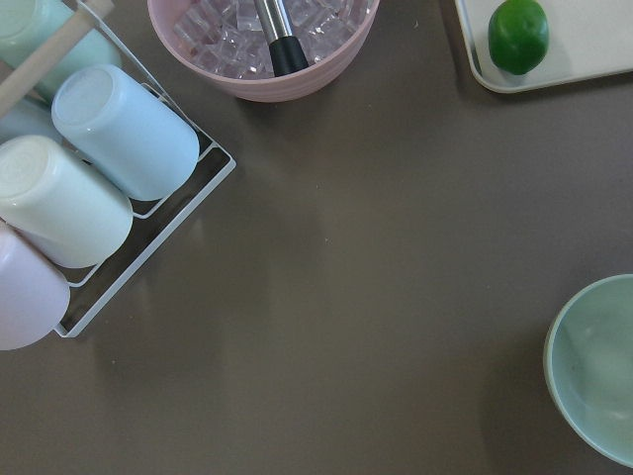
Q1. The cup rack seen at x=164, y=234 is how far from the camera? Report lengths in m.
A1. Roughly 0.434 metres from the viewpoint.

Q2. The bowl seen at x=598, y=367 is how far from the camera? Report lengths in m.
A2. Roughly 0.369 metres from the viewpoint.

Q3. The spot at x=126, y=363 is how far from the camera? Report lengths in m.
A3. Roughly 0.416 metres from the viewpoint.

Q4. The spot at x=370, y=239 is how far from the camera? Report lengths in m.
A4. Roughly 0.414 metres from the viewpoint.

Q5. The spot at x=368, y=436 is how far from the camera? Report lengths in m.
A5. Roughly 0.381 metres from the viewpoint.

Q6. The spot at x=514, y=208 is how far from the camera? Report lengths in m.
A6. Roughly 0.406 metres from the viewpoint.

